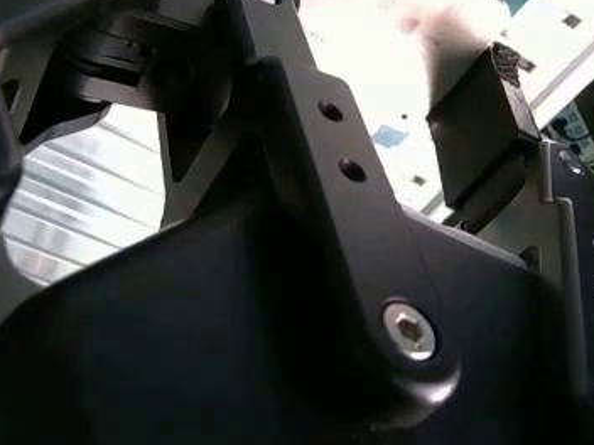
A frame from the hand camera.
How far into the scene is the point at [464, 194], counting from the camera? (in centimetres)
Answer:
14.6 cm
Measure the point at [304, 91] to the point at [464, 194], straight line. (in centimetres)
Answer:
6.6 cm
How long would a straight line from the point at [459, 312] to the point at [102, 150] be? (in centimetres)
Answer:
44.7 cm
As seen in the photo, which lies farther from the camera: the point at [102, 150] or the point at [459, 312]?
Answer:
The point at [102, 150]
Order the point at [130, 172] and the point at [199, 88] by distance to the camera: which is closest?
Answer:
The point at [199, 88]
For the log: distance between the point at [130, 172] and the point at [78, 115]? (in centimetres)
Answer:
40.6 cm
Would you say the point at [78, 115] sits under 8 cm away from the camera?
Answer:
No
